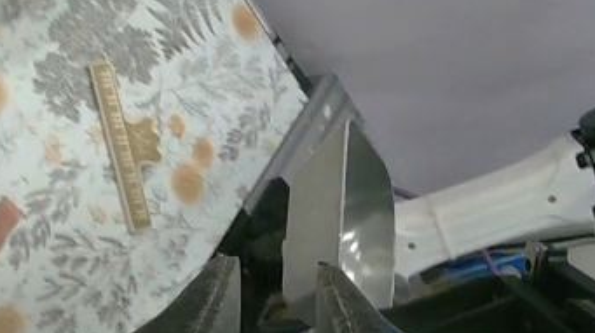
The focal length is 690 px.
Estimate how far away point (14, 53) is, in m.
0.53
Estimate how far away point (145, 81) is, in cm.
63.2
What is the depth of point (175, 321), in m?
0.10
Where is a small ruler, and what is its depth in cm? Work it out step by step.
Location: (131, 142)
Edge pixels: (109, 149), (158, 136)
Apparent span = sqrt((158 - 109)^2 + (149 - 136)^2) = 51 px
Real span: about 4.3 cm
Depth = focal length * real span / apparent span = 690 * 4.3 / 51 = 58.2 cm
